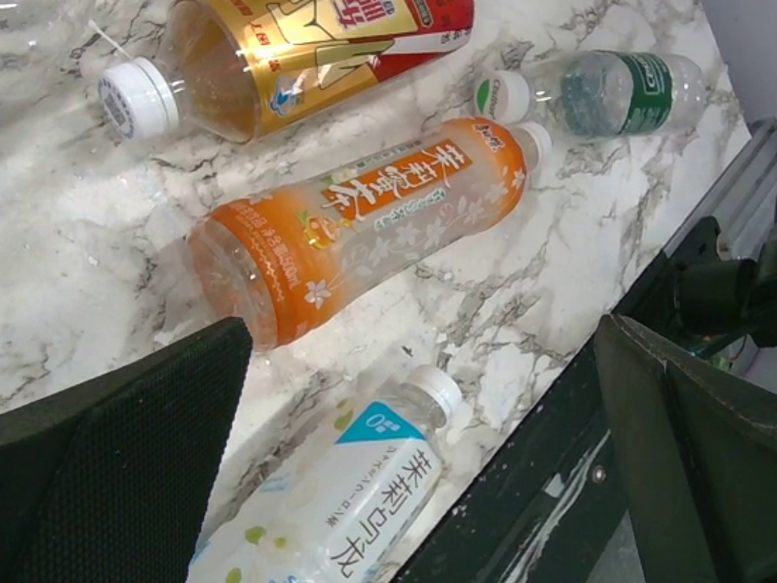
Prompt: Determine whether the red-gold bottle at pixel x=314, y=26 is down or up from the white-label bottle at pixel x=328, y=500 in the image.
Response: up

Prompt: quick one: does the green-label bottle at pixel x=610, y=92 move right or left to get to the red-gold bottle at pixel x=314, y=26?
Response: left

Prompt: In the photo, is the green-label bottle at pixel x=610, y=92 right or left of the white-label bottle at pixel x=328, y=500?
Response: right

